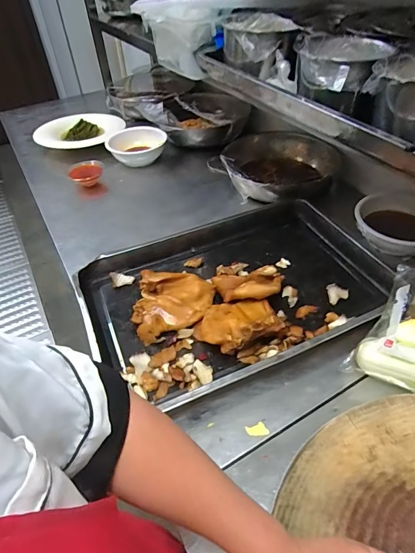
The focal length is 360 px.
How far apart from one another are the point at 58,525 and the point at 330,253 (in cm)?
75.9

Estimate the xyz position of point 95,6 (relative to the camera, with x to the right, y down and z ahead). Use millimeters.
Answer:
(-532, -1287, 1732)

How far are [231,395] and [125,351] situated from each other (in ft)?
0.714

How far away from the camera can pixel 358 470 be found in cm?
44.0

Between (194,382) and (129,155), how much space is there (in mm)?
866

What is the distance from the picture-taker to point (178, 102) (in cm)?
141.2

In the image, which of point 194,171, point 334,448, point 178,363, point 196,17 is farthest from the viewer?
point 194,171

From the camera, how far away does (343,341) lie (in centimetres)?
66.7

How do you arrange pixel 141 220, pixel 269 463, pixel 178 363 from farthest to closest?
pixel 141 220 → pixel 178 363 → pixel 269 463

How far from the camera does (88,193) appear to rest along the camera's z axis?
3.801 ft

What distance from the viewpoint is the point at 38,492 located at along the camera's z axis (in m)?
0.186

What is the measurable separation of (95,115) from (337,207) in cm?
109.4

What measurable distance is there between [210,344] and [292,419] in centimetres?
18.7

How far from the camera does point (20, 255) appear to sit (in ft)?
7.783

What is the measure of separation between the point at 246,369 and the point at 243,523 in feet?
0.874

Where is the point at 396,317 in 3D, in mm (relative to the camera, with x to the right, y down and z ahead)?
(298, 64, 574)

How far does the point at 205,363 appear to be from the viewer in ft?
2.141

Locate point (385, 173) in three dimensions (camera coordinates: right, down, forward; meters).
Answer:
(0.443, -0.257, 0.904)

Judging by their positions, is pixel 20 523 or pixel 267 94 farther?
pixel 267 94

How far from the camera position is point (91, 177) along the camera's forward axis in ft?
3.791

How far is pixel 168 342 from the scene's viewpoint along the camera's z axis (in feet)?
2.244

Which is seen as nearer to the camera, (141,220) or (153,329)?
(153,329)

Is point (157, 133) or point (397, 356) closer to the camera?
point (397, 356)
